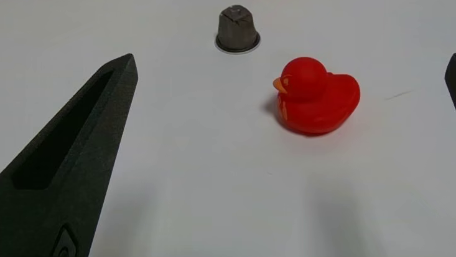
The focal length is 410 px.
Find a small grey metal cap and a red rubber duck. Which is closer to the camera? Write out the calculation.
Small grey metal cap: at (237, 28), depth ~ 30.5 cm
Red rubber duck: at (318, 96), depth ~ 24.5 cm
Compare the depths: 24.5 < 30.5
Answer: red rubber duck
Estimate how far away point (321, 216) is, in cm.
21.0
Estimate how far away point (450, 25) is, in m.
0.34
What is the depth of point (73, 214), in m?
0.08
